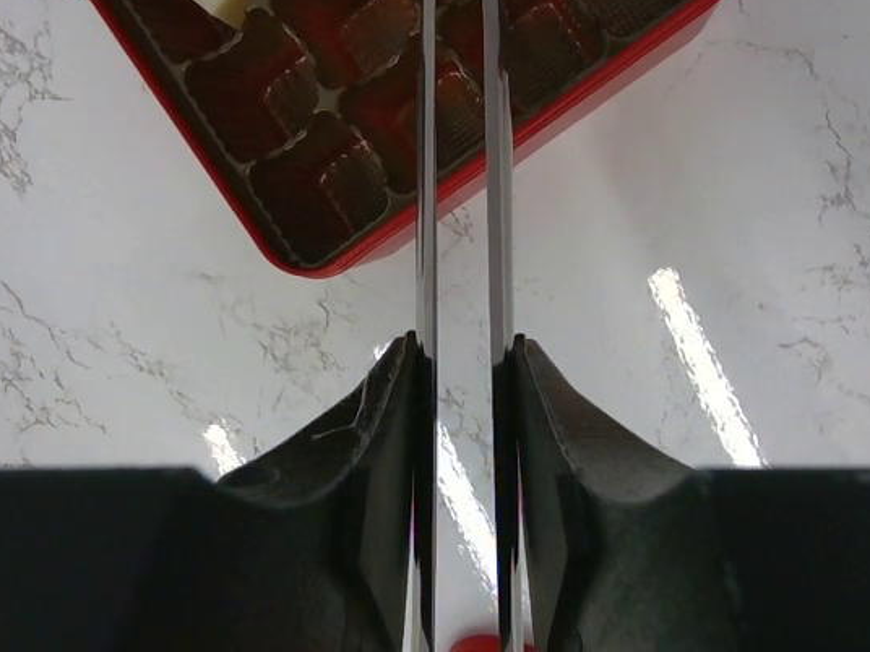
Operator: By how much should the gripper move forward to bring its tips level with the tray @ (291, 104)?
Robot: 14.3 centimetres ahead.
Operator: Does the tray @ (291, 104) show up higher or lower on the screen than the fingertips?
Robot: In the picture, the tray @ (291, 104) appears higher than the fingertips.
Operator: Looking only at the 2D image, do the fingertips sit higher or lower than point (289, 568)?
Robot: The fingertips are higher in the 2D image.
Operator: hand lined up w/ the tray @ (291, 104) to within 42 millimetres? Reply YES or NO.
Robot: NO.
